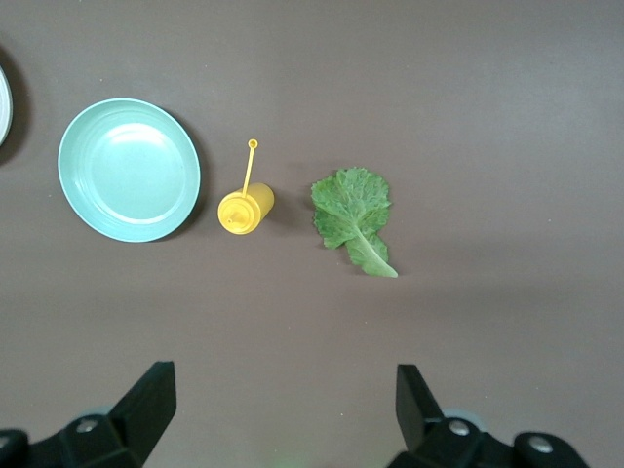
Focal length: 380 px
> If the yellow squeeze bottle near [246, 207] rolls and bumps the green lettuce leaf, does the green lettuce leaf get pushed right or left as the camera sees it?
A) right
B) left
A)
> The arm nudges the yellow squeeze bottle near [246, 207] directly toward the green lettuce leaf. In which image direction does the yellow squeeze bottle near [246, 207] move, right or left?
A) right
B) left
A)
